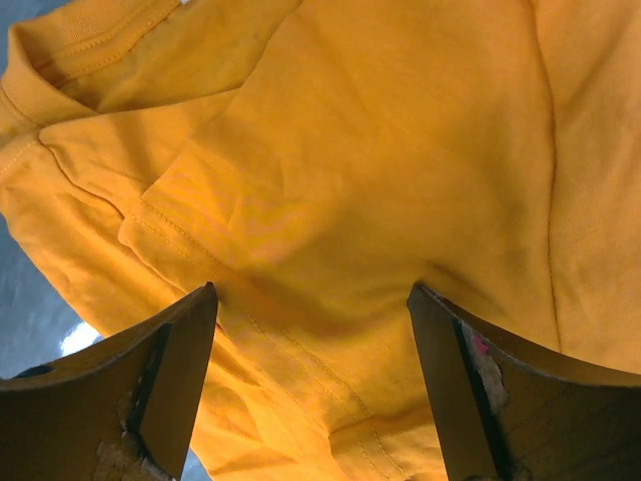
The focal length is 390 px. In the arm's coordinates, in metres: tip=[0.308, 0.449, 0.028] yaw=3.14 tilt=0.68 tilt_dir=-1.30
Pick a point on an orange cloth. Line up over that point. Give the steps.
Orange cloth: at (310, 155)
Spot straight below the gripper: (313, 295)
Offset right in the picture ≈ 0.000 m
Offset up in the picture ≈ 0.052 m
Picture right, in the arm's axes = (cos(yaw), sin(yaw)) = (cos(3.14), sin(3.14)) = (-1.000, 0.002)
Picture up, in the arm's axes = (-sin(yaw), cos(yaw)) = (-0.002, -1.000)
Move = offset right × picture right + offset up × picture up = 0.000 × (-1.000, 0.002) + 0.052 × (-0.002, -1.000) = (0.000, -0.052) m
Target = tip + move = (0.308, 0.449) + (0.000, -0.052) = (0.308, 0.397) m
Distance to move = √(0.000² + (-0.052)²) = 0.052 m
Lined up before the move (within 0.02 m)? 0.052 ≥ 0.02, so no
